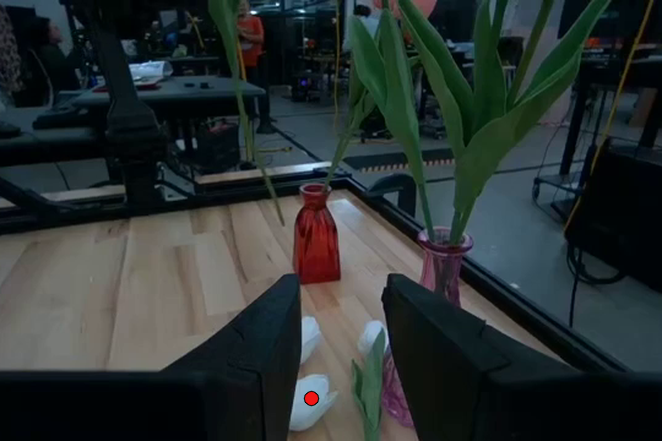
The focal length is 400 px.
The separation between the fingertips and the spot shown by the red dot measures 211mm.
